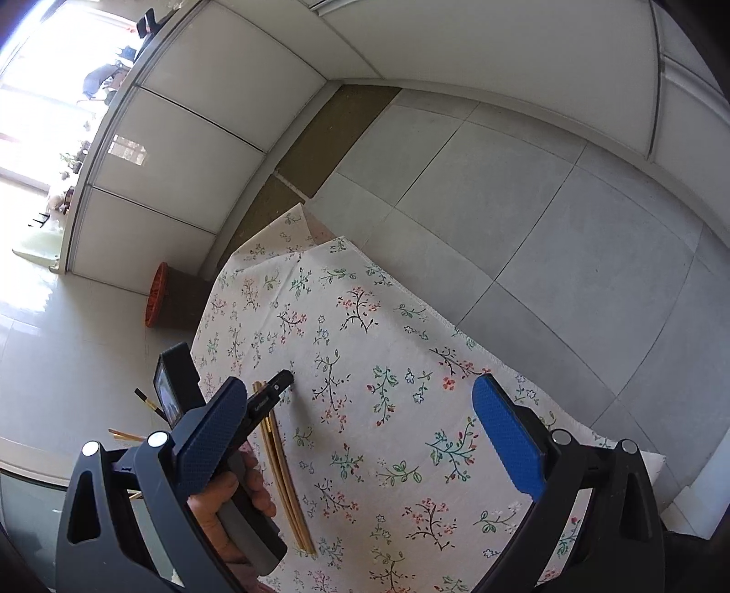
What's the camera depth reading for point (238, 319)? ~0.42 m.
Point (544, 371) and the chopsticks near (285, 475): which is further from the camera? Point (544, 371).
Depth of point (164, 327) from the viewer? ~0.97 m.
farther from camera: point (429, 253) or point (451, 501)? Point (429, 253).
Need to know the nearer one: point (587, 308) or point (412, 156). Point (587, 308).
